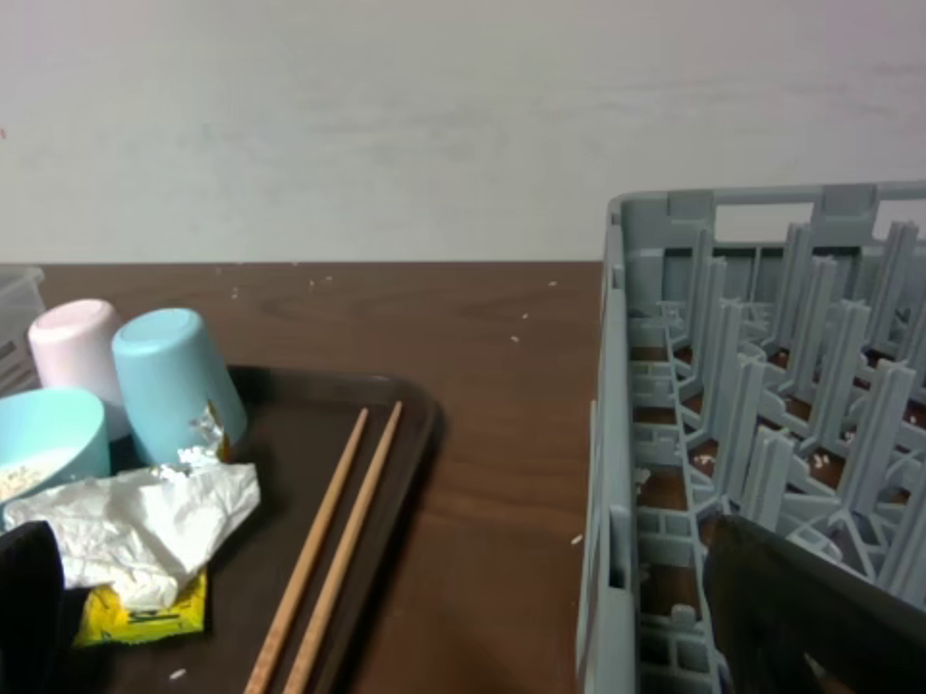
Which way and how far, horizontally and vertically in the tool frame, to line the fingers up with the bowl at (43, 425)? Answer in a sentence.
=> The alignment correction needed for the bowl at (43, 425) in the gripper frame is 0.230 metres to the left and 0.149 metres down.
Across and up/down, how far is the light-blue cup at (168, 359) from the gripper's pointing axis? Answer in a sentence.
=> To center the light-blue cup at (168, 359) on the tool axis, the gripper moves 0.134 metres to the left and 0.094 metres down.
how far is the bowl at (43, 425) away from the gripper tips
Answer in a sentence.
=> The separation between the fingertips and the bowl at (43, 425) measures 0.391 metres.
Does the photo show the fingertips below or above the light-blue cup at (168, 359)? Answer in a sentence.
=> In the photo, the fingertips are below the light-blue cup at (168, 359).
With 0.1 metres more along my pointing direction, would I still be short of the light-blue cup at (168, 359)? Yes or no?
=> Yes.
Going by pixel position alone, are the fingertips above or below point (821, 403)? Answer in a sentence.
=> In the photo, the fingertips are below point (821, 403).
